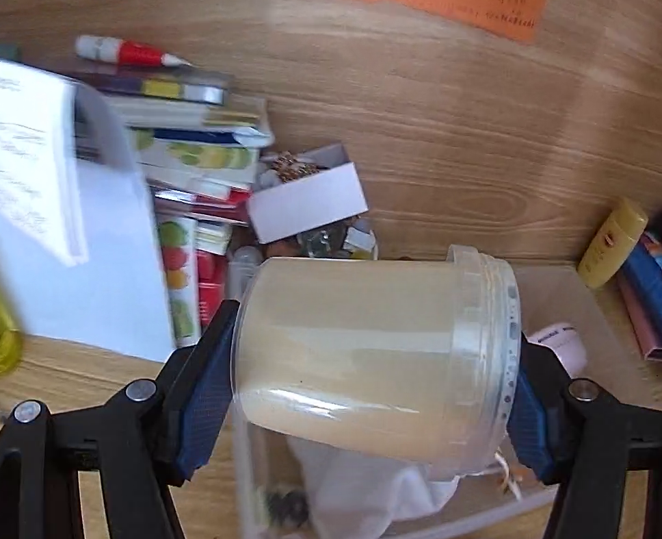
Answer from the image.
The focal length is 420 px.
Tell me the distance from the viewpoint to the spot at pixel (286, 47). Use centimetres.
25.1
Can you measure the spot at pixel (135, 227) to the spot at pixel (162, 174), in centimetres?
2.7
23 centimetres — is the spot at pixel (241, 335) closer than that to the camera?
yes
